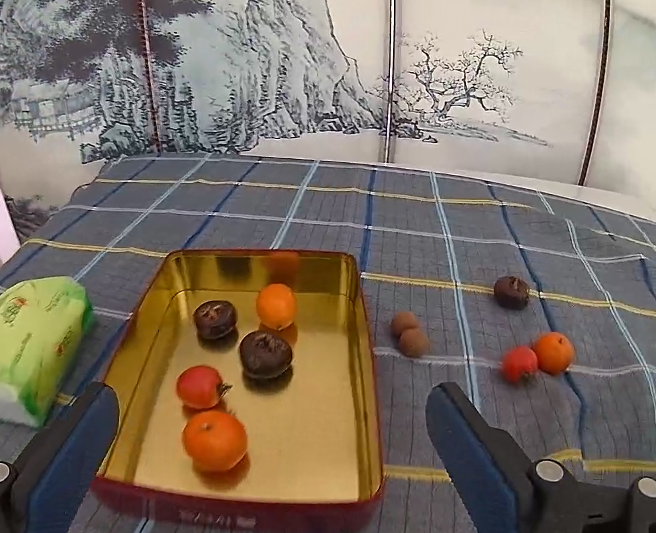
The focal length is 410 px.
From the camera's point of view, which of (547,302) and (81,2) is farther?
(81,2)

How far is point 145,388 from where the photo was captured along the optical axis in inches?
11.18

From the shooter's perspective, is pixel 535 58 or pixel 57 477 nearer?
pixel 57 477

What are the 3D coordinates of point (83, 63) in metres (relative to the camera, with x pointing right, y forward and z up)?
(-0.498, 0.668, 0.438)

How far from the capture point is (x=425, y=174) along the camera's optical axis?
2.280 ft

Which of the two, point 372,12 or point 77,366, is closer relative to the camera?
point 77,366

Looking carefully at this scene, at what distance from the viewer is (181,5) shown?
25.08 inches

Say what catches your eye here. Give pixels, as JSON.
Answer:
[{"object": "tin", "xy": [359, 327]}]

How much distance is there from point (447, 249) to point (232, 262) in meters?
0.26

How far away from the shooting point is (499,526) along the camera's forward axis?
0.07 m

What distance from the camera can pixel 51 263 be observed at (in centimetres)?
42.0

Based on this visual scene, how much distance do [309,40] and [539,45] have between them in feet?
1.60

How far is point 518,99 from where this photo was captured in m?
0.76

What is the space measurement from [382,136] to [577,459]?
0.73 meters

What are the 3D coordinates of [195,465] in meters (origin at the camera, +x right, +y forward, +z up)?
(-0.084, 0.236, -0.132)

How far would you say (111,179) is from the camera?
2.126ft

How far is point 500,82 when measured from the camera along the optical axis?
745 millimetres

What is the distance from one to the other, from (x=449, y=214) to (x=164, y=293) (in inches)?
15.74
